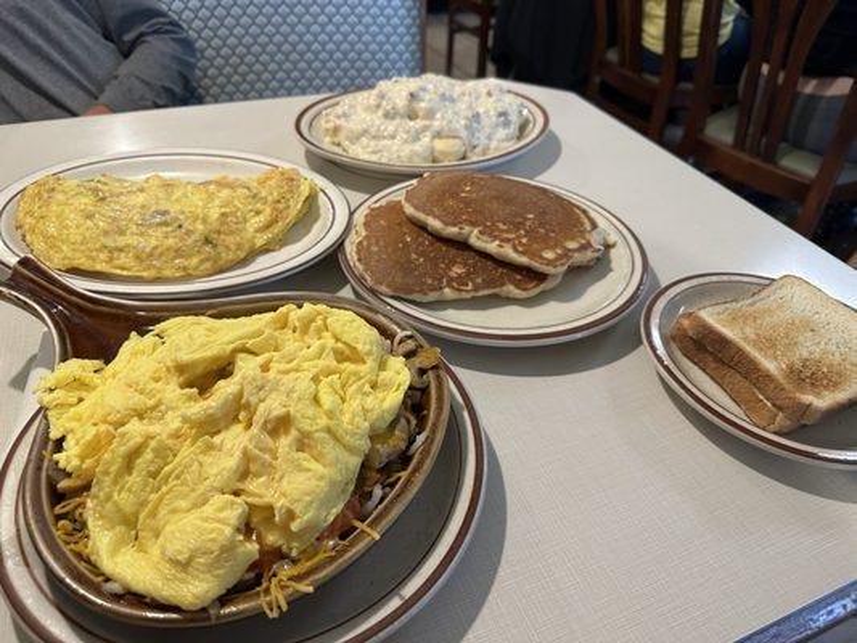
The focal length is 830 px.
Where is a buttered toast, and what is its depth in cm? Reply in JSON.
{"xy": [777, 352], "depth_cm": 56.0}
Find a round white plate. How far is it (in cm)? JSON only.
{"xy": [536, 312], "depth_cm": 61.4}
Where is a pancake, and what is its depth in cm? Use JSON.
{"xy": [431, 262], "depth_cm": 62.5}
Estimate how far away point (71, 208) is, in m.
0.657
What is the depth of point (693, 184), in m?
0.816
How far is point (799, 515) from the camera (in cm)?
49.9
